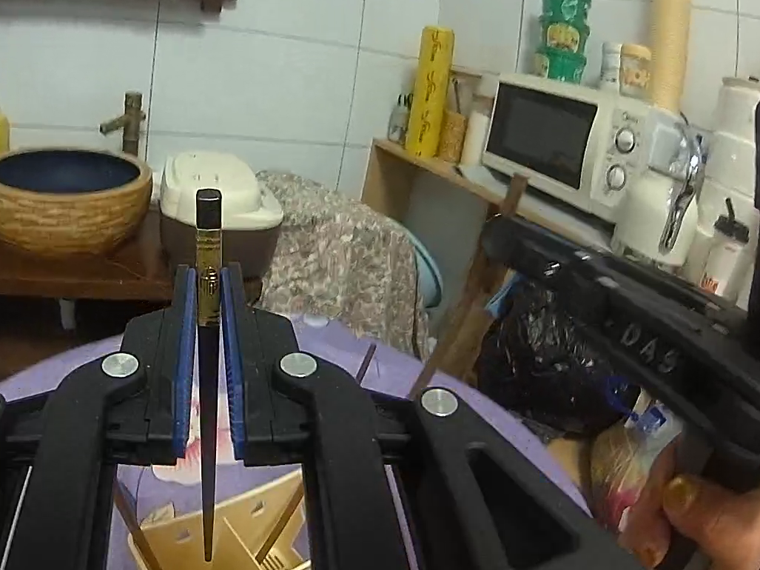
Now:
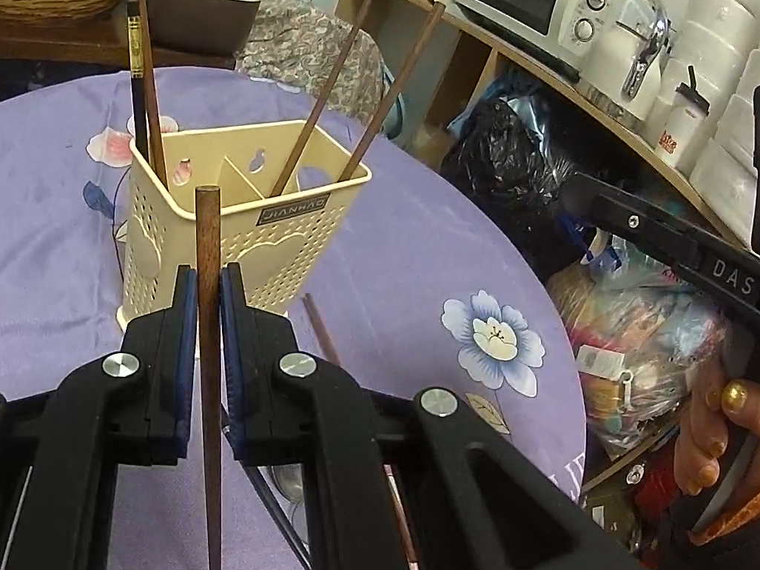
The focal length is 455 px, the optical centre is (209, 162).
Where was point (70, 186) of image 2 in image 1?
hidden
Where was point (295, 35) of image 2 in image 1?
[322, 246]
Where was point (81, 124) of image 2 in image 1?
hidden
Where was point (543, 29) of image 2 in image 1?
[574, 183]
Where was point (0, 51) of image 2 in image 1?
[23, 289]
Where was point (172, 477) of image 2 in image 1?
out of view
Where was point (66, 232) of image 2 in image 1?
hidden
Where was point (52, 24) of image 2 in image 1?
[74, 258]
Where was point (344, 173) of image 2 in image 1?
hidden
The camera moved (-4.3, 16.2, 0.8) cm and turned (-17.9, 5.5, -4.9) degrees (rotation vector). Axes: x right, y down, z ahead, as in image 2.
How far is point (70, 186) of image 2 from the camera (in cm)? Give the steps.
Same point in image 1: hidden, so can't triangulate
Depth ≈ 43.7 cm
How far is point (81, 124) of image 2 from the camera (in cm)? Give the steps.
Same point in image 1: hidden, so can't triangulate
Depth ≈ 53.2 cm
